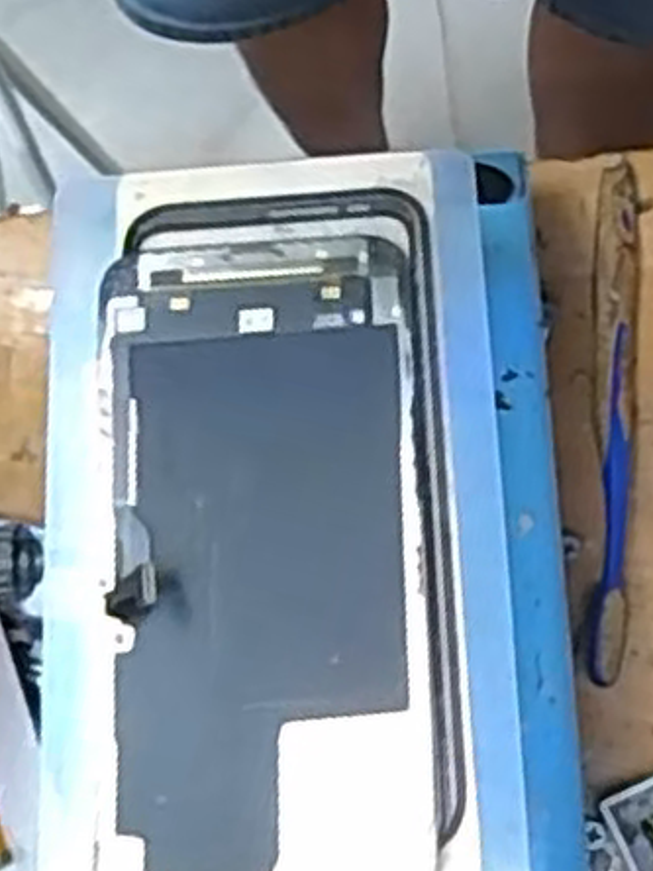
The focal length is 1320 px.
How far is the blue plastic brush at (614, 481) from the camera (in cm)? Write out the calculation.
Edges: (619, 321), (600, 687)
Physical span across the line of sight ≈ 12.3 cm
Apparent span = √((619 - 600)² + (687 - 321)²) = 366 px
Depth = focal length · physical span / apparent span = 1320 · 12.3 / 366 = 44.4 cm
